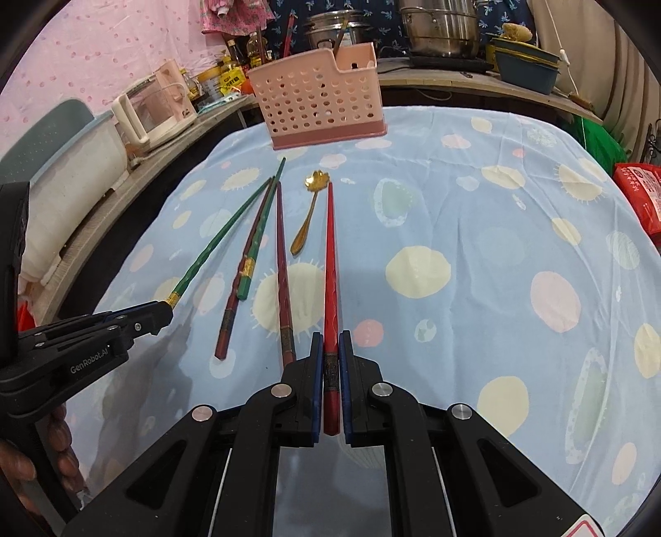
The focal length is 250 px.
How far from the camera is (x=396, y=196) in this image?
226 millimetres

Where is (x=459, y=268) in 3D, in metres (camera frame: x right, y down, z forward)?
(0.089, -0.007, 0.164)

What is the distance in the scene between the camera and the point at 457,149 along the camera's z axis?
0.847ft

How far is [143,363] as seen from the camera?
0.175 metres

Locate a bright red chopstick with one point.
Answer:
[329, 256]

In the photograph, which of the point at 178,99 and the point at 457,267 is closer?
the point at 457,267

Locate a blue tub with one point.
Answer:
(525,70)

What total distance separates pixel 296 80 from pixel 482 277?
0.335 metres

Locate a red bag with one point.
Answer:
(640, 193)

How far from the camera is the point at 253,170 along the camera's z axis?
1.123 ft

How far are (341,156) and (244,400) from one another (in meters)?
0.288

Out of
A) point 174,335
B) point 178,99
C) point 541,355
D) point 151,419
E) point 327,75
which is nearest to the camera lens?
point 541,355

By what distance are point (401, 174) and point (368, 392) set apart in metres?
0.233

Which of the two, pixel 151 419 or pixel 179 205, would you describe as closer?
pixel 151 419

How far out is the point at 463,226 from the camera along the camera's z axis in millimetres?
186

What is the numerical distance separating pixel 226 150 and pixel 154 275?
29.4 centimetres

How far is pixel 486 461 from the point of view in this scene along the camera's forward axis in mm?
46

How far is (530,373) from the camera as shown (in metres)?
0.108

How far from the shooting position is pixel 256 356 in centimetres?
16.1

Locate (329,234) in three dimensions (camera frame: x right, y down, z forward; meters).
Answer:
(-0.002, -0.034, 0.203)
